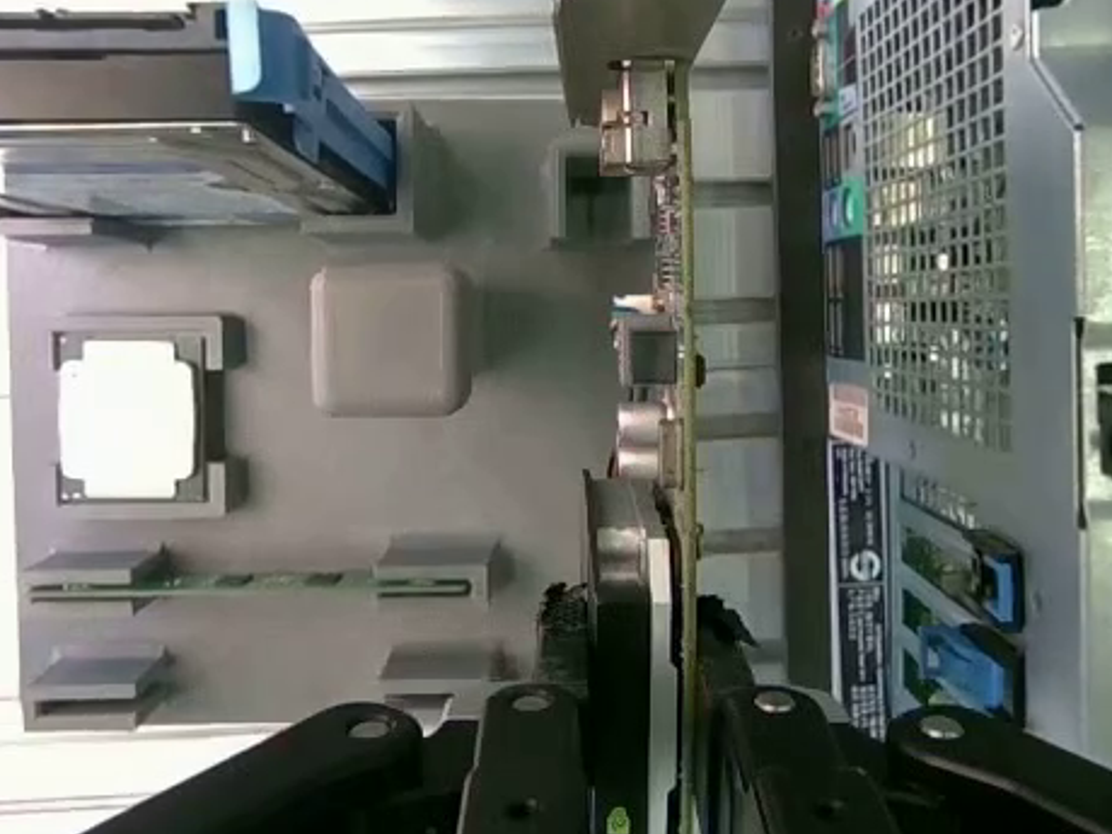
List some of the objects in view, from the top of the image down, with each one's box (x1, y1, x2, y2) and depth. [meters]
- gray component tray: [7, 102, 650, 723]; 0.317 m
- green RAM module: [27, 571, 471, 602]; 0.305 m

